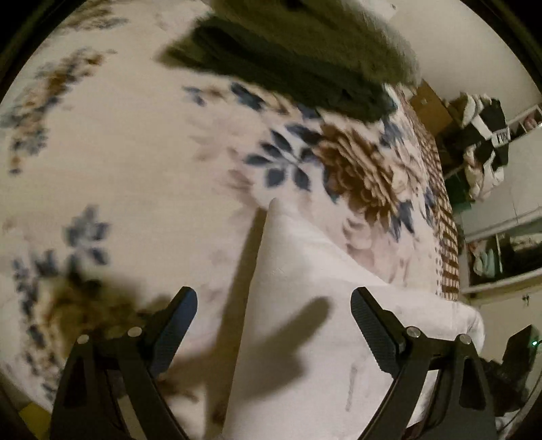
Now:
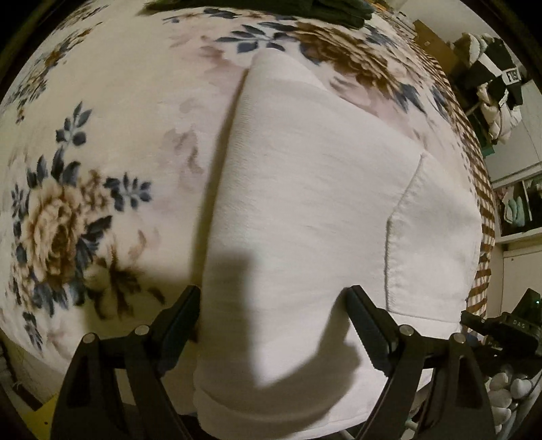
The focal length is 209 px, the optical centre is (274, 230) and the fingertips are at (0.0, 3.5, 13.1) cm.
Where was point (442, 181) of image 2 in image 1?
[411, 303]
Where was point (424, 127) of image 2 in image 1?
[410, 250]
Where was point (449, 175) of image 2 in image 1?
[420, 290]
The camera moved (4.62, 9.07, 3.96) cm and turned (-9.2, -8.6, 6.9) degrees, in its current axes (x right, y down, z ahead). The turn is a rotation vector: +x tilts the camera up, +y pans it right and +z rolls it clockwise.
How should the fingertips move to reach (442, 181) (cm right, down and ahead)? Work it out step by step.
In image 1: (411, 303)
Lens distortion: too large to triangulate
Depth ≈ 15.8 cm
Right of the camera ≈ 17.2 cm
Down from the camera ≈ -5.0 cm
From the fingertips = (right, down, depth) − fingertips = (17.2, -5.0, 15.8) − (0.0, 3.5, 13.1) = (17.2, -8.5, 2.7) cm
Between the fingers? no
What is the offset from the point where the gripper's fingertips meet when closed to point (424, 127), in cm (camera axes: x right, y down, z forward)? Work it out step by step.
In image 1: (410, 250)
Lens distortion: too large to triangulate
Depth ≈ 18.1 cm
Right of the camera ≈ 18.3 cm
Down from the camera ≈ -12.7 cm
From the fingertips = (right, down, depth) − fingertips = (18.3, -12.7, 18.1) − (0.0, 3.5, 13.1) = (18.3, -16.2, 5.0) cm
Between the fingers? no
